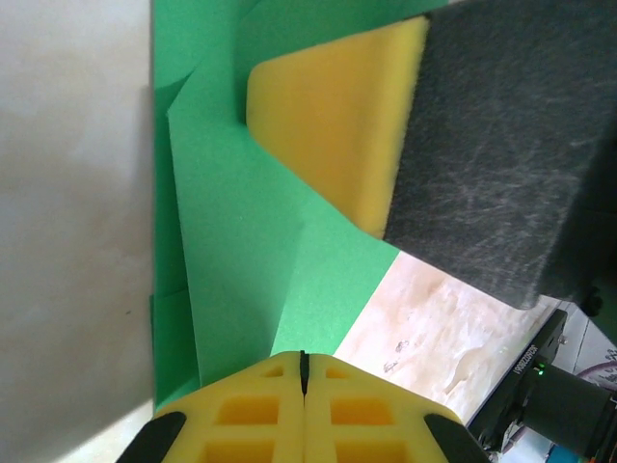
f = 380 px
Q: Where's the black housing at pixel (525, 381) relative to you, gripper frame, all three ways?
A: 201 mm to the right, 197 mm down, 180 mm forward
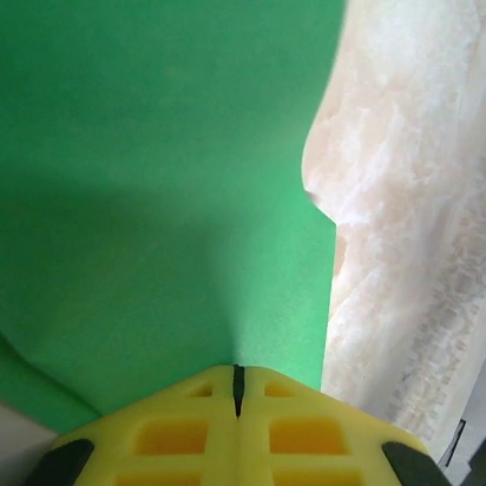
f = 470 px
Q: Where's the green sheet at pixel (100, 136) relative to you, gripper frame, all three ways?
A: 16 mm to the left, 57 mm up, 17 mm back
